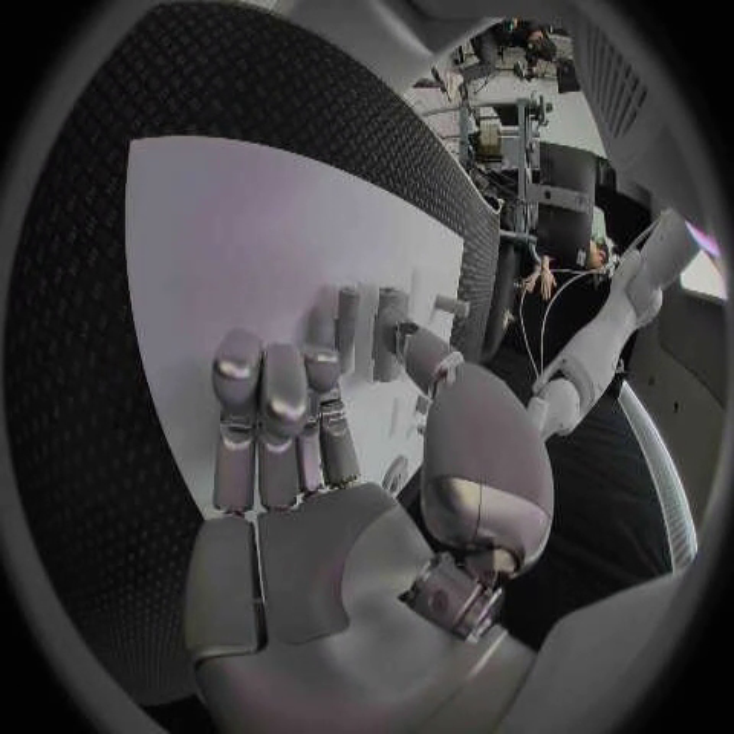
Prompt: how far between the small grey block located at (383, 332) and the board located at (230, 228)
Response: Close to 11.4cm.

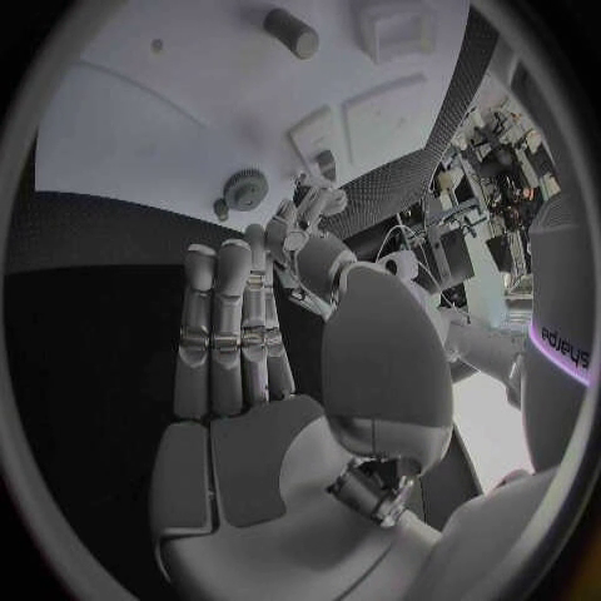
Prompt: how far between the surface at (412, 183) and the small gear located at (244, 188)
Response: Close to 45.2cm.

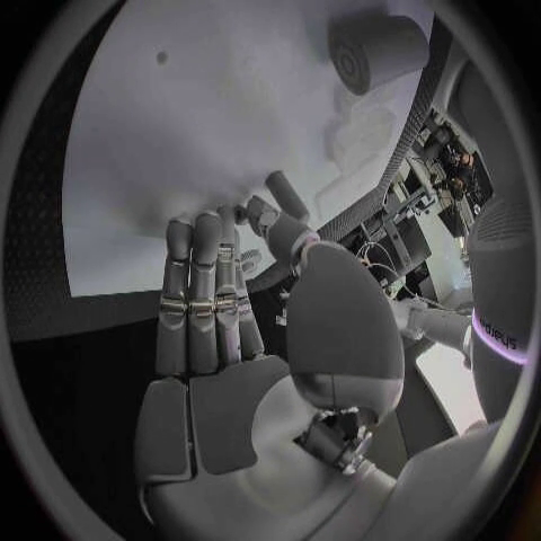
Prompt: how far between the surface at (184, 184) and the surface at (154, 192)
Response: Close to 1.9cm.

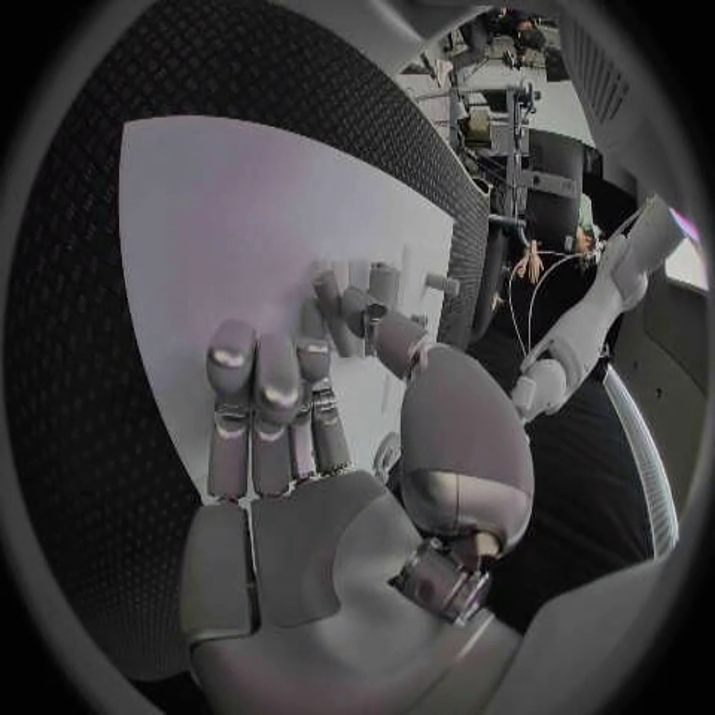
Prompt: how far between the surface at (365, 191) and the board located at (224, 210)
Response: Close to 10.9cm.

